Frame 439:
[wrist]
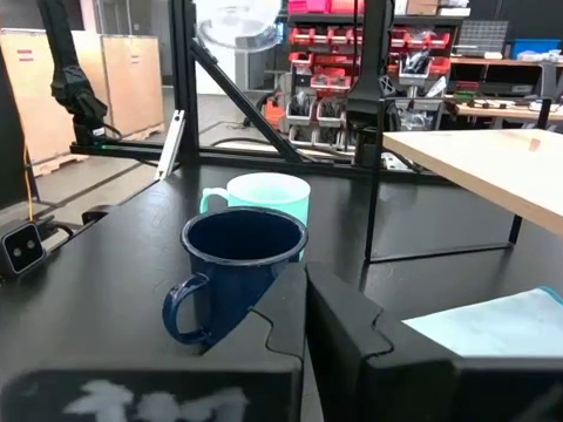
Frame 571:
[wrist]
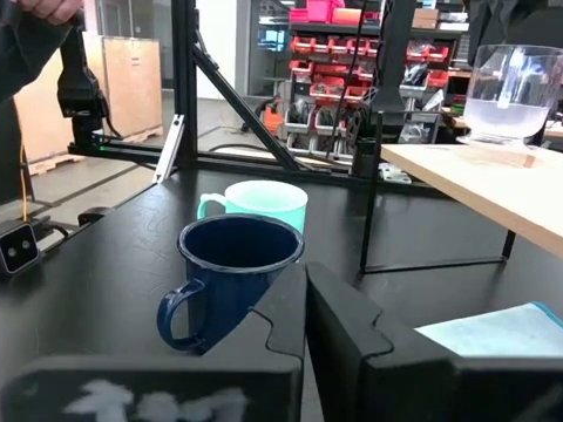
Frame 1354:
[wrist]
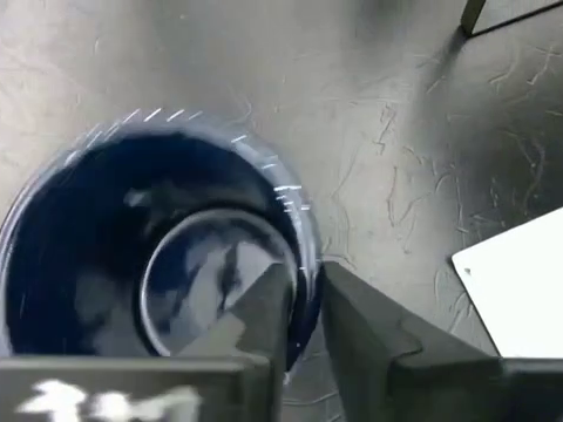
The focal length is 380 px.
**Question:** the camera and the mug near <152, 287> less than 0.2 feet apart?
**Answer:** No

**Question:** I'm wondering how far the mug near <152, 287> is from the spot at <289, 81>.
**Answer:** 0.5 feet

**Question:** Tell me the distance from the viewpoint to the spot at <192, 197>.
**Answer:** 0.5 feet

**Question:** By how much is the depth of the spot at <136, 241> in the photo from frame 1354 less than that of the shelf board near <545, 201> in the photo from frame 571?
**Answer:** 0.4 feet

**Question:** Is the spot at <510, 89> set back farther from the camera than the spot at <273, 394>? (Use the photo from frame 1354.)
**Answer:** Yes

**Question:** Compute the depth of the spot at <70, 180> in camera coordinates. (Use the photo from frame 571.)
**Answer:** 9.5 feet

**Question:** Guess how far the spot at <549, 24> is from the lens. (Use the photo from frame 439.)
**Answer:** 10.8 feet

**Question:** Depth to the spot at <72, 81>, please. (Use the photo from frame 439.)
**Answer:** 2.4 feet

